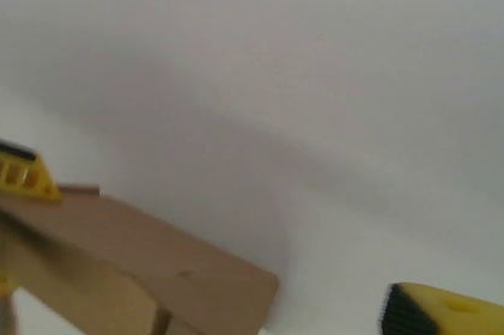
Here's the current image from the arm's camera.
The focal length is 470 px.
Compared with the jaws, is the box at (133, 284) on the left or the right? Left
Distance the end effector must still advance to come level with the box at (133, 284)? 72 millimetres
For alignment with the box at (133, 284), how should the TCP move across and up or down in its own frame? Left: 26 millimetres / down: 63 millimetres
